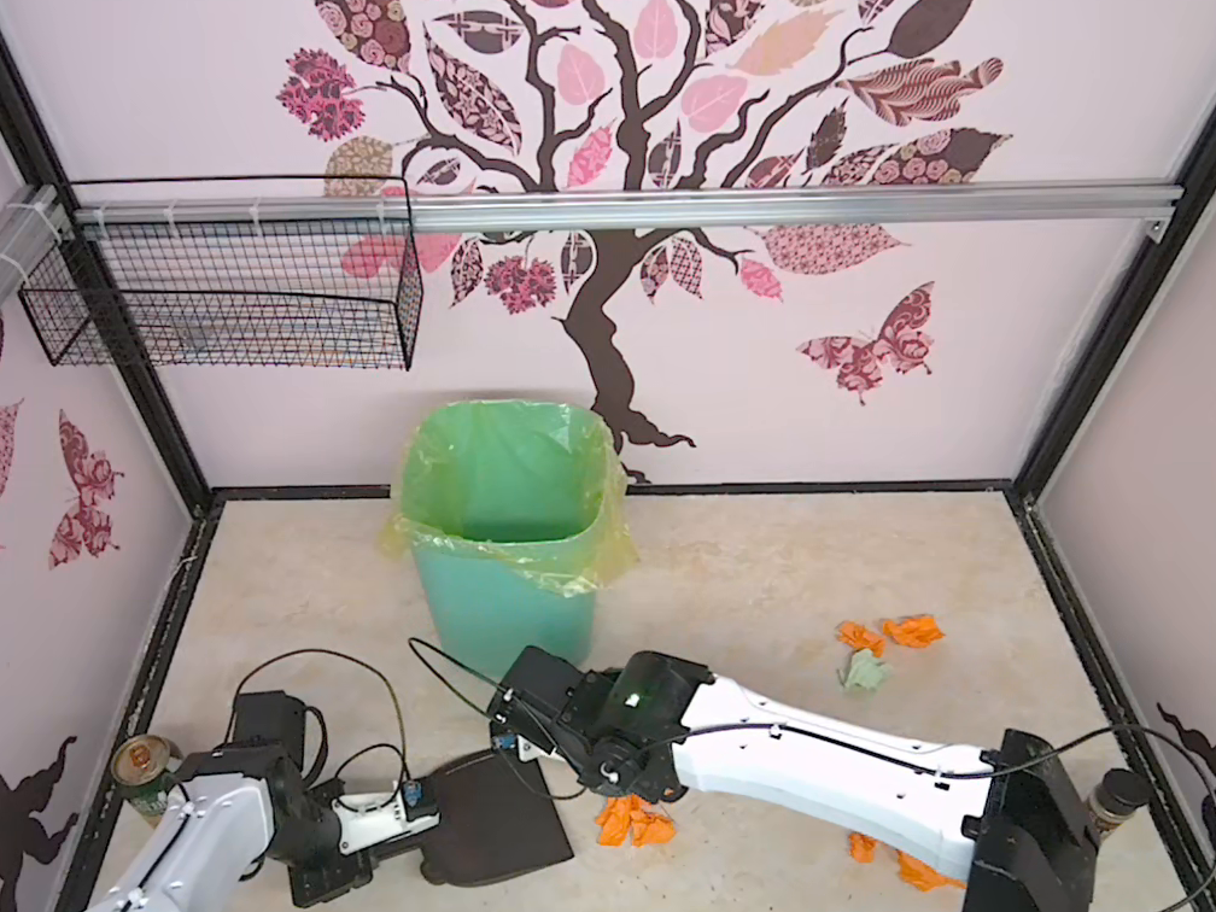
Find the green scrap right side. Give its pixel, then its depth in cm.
(865, 671), 103.0 cm
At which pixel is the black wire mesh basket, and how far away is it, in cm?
(329, 292), 81.4 cm
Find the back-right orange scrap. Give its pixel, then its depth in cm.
(919, 630), 107.8 cm
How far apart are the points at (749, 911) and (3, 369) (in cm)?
90.6
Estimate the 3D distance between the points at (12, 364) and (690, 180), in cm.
71.2
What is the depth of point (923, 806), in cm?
48.1
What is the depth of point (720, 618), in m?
1.130
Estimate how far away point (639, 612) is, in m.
1.110
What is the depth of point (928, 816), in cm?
47.7
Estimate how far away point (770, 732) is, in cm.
53.1
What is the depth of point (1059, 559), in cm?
121.8
